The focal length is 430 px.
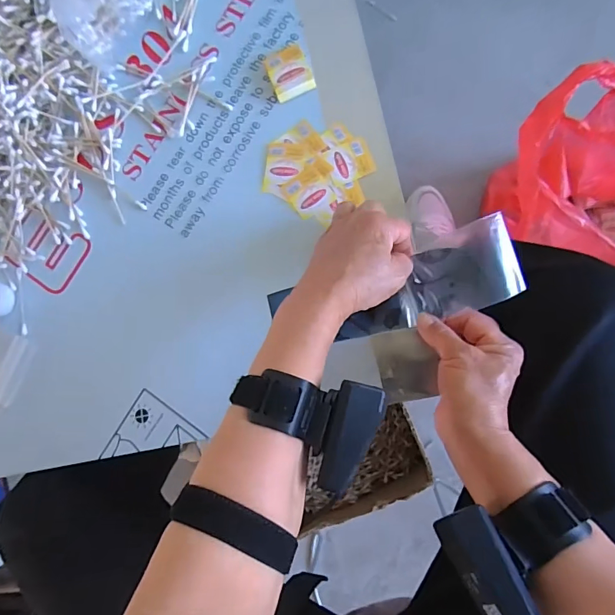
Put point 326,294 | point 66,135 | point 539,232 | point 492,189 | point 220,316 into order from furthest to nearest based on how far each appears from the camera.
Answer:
point 492,189
point 539,232
point 66,135
point 220,316
point 326,294

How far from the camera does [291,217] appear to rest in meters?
0.422

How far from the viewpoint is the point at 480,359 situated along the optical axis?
1.066 ft

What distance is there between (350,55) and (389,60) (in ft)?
1.850

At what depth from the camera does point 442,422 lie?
329 mm

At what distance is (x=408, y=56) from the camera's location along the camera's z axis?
0.924 m

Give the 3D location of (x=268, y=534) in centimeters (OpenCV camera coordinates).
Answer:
(-5.6, 32.8, 62.2)

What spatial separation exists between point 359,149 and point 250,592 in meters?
0.369

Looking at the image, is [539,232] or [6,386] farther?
[539,232]

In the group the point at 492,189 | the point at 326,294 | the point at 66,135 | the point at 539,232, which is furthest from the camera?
the point at 492,189

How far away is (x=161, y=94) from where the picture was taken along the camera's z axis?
0.457 m

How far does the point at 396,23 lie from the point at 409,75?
112 millimetres

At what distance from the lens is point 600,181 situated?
71.9 cm

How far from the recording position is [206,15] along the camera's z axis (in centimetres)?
46.2

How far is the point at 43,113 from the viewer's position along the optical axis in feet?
1.509

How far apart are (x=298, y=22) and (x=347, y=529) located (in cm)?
80.6

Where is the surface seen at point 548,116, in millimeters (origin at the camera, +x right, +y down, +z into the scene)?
(319, -252, 571)

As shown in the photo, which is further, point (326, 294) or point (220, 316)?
point (220, 316)

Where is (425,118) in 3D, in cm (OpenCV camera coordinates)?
(25.3, -40.4, 92.3)

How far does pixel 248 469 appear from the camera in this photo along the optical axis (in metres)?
0.258

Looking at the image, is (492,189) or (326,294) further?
(492,189)

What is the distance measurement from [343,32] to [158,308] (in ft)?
1.110

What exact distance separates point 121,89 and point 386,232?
0.347 m
